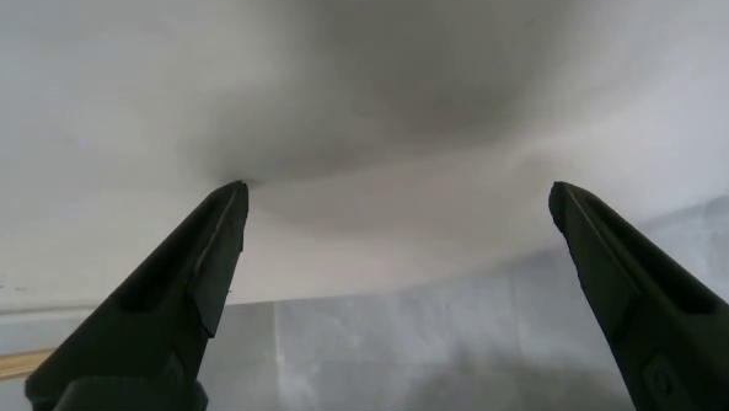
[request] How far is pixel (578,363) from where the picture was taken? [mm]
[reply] The depth is 615 mm.
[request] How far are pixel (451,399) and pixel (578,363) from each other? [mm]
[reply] Somewhere around 233 mm.
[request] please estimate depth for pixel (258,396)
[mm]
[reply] Somewhere near 869 mm.
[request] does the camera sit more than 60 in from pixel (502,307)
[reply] nope
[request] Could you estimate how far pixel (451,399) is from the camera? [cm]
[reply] 72.8 cm or so.
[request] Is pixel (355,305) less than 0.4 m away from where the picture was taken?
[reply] nope
